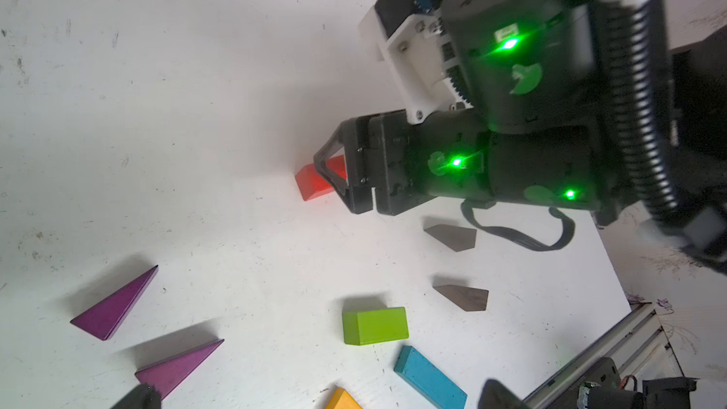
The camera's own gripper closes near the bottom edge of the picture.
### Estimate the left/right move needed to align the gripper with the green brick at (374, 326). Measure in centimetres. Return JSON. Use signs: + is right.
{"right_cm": 5.5}

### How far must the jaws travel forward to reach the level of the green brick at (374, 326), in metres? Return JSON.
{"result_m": 0.178}

